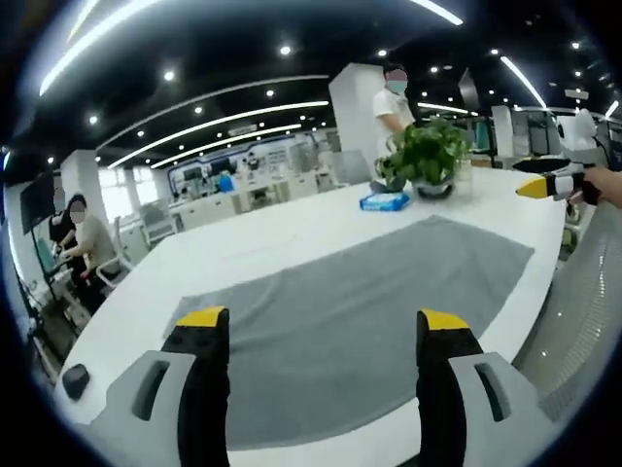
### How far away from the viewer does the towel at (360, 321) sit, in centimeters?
Close to 25.8 centimeters.

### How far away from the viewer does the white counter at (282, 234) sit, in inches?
26.1 inches.

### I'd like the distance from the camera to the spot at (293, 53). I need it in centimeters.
Looks like 257.6 centimeters.

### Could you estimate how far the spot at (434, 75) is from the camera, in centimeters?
Depth: 340.3 centimeters.

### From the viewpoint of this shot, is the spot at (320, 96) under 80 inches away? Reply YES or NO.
NO

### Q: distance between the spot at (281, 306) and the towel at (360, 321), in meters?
About 0.134 meters, straight-line.

